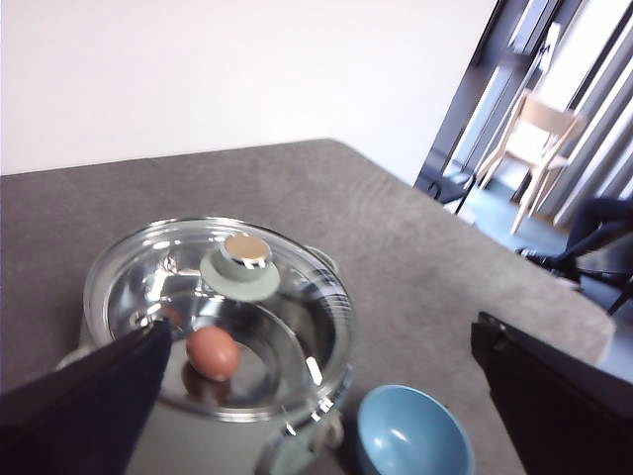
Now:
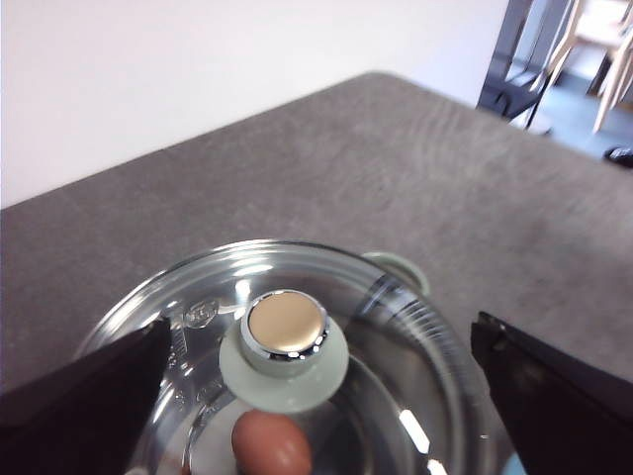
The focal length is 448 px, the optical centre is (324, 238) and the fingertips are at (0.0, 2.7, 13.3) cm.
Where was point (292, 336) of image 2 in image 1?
[249, 256]
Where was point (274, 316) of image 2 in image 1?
[241, 244]
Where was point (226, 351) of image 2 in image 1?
[205, 265]
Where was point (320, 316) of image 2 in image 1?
[267, 252]
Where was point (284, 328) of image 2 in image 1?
[245, 251]
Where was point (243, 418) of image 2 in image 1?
[198, 329]
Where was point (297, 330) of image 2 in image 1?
[252, 254]
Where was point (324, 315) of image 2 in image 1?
[269, 252]
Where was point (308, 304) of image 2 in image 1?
[261, 244]
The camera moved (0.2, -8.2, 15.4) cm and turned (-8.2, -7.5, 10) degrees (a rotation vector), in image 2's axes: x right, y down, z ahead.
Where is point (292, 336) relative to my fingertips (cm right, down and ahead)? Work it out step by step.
In image 1: (249, 256)
Lens distortion: small
With the camera's turn undone = (249, 256) rotated by (8.2, 7.5, -10) degrees = (307, 200)
Parallax in y = 200 - 336 = -136 px
Pixels from centre = 200 - 238 = -38 px
Depth = (focal length · move down - pixels from centre · move ahead) / parallax = (448 · (-8.2) - (-38) · 15.4) / (-136) = (-3673.6 - (-585.2)) / (-136) = -3088.4 / (-136) = 22.7 cm
Right of the camera = (x - centre x) · depth / focal length = (292 - 324) · 22.7 / 448 = -1.6 cm
Down from the camera = (y - centre y) · depth / focal length = (336 - 238) · 22.7 / 448 = 5.0 cm
From the fingertips = (right, down, depth) - fingertips = (-1.6, 5.0, 22.7) - (0.0, 2.7, 13.3) = (-1.6, 2.3, 9.4) cm
Between the fingers? no
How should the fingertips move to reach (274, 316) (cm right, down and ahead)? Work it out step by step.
In image 1: (241, 244)
Lens distortion: small
With the camera's turn undone = (241, 244) rotated by (8.2, 7.5, -10) degrees = (297, 189)
Parallax in y = 189 - 316 = -127 px
Pixels from centre = 189 - 238 = -49 px
Depth = (focal length · move down - pixels from centre · move ahead) / parallax = (448 · (-8.2) - (-49) · 15.4) / (-127) = (-3673.6 - (-754.6)) / (-127) = -2919 / (-127) = 23.0 cm
Right of the camera = (x - centre x) · depth / focal length = (274 - 324) · 23.0 / 448 = -2.6 cm
Down from the camera = (y - centre y) · depth / focal length = (316 - 238) · 23.0 / 448 = 4.0 cm
From the fingertips = (right, down, depth) - fingertips = (-2.6, 4.0, 23.0) - (0.0, 2.7, 13.3) = (-2.6, 1.3, 9.7) cm
Between the fingers? no
